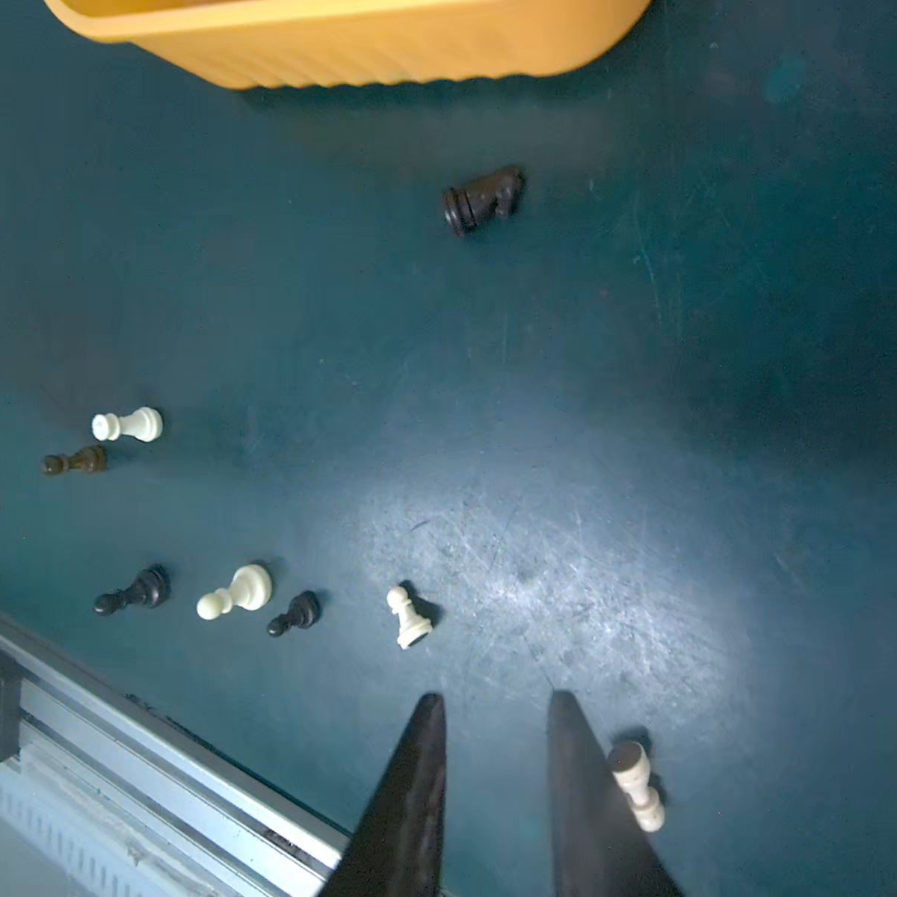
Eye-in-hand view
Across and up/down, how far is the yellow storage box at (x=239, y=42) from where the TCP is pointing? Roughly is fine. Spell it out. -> left three inches; up five inches
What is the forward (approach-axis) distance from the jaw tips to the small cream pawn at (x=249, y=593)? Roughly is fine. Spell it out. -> five inches
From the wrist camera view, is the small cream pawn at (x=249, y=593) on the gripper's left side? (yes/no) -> yes
